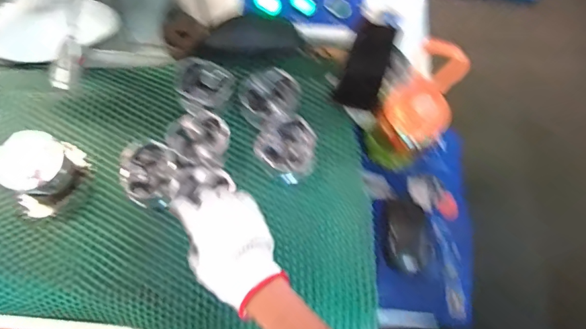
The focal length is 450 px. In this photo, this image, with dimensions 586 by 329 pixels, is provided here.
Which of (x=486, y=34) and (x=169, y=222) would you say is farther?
(x=486, y=34)

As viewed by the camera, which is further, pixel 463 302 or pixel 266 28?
pixel 266 28

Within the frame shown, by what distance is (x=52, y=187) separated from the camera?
59.5cm

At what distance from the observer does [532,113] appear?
2.225 metres

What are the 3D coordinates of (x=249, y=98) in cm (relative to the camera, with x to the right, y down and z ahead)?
(-7.0, -10.5, 70.1)

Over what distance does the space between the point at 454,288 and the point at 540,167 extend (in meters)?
1.771

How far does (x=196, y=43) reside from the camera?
728mm

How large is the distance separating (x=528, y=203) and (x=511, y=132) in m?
0.343

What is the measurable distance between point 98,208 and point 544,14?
85.71 inches

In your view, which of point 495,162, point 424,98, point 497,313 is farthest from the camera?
point 495,162

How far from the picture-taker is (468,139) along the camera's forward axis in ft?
7.830

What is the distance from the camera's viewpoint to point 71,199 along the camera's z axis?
2.144ft

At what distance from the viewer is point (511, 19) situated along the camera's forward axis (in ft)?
7.318

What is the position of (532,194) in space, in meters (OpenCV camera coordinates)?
(1.074, 0.132, 2.197)

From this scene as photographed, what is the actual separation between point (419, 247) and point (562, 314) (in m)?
1.585

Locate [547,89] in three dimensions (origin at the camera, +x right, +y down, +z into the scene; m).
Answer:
(1.140, -0.346, 2.178)

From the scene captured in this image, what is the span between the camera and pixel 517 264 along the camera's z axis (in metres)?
2.155

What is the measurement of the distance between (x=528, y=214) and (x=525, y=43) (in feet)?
2.587

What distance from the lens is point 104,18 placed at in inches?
22.89

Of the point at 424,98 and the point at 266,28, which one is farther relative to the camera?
the point at 266,28

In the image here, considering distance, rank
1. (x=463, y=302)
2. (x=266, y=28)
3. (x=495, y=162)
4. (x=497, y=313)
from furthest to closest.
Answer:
(x=495, y=162)
(x=497, y=313)
(x=266, y=28)
(x=463, y=302)

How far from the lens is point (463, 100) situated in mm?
2408

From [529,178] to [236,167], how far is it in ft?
6.336
